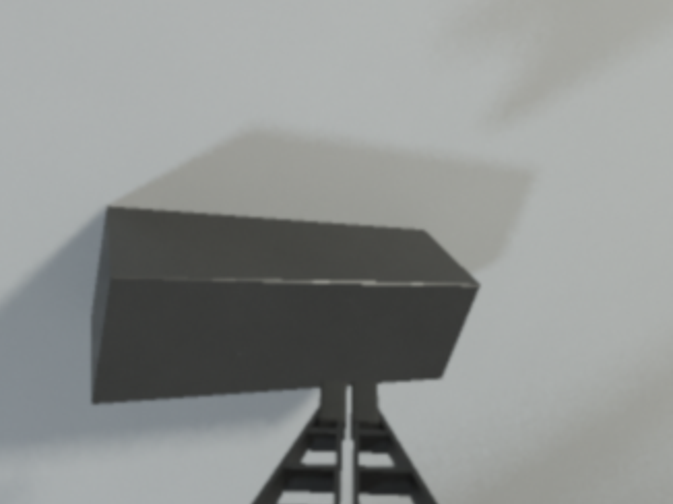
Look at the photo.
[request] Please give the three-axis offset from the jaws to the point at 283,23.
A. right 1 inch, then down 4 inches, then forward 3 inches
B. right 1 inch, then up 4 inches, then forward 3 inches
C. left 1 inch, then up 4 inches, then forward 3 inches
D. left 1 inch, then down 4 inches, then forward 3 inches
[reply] C
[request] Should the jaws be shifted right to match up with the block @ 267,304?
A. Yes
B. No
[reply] B
